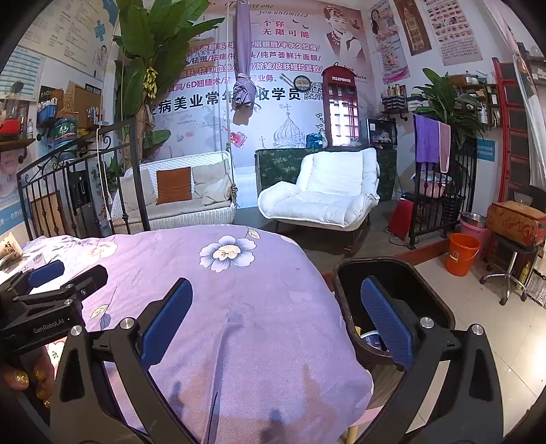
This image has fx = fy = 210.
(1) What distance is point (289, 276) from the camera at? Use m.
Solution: Close to 0.38m.
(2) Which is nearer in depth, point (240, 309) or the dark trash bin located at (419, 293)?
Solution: Point (240, 309) is closest.
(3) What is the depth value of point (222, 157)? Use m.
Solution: The camera is 1.92m from point (222, 157).
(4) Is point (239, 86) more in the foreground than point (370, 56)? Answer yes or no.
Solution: Yes
